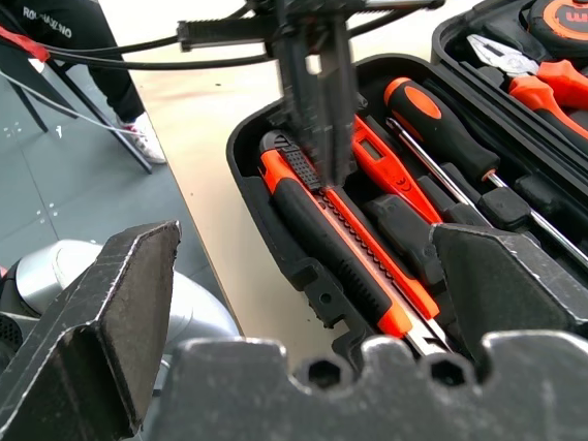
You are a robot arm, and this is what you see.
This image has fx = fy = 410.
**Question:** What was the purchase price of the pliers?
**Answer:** The purchase price of the pliers cannot be determined from the photo.

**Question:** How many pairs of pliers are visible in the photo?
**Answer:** One pair.

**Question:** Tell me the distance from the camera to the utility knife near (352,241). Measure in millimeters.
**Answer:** 199

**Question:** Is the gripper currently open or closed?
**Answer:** The gripper is open.

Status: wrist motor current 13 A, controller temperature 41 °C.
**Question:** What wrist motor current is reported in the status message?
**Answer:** The reported wrist motor current is 13 A.

